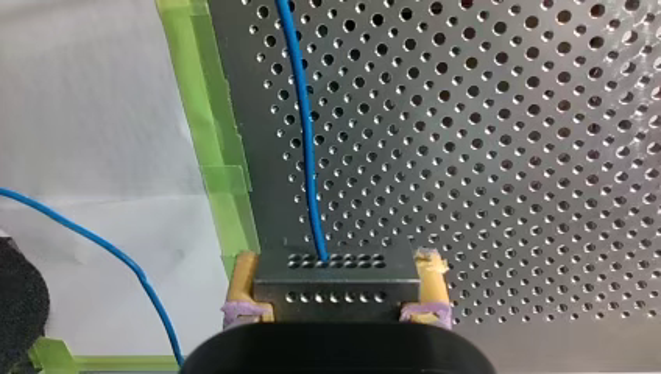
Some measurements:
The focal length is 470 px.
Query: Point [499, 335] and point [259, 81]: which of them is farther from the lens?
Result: point [499, 335]
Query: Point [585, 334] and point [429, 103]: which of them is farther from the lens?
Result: point [585, 334]
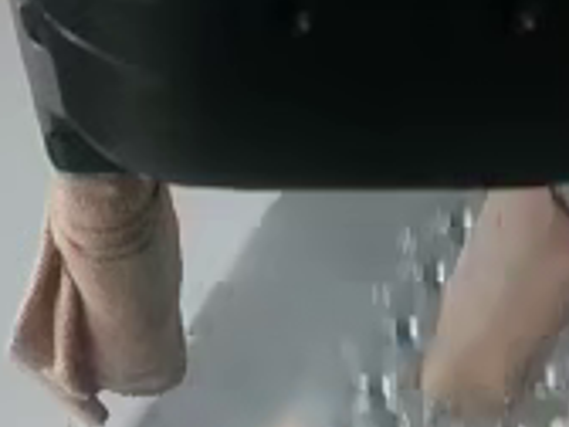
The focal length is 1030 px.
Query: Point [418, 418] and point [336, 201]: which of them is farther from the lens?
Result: point [336, 201]
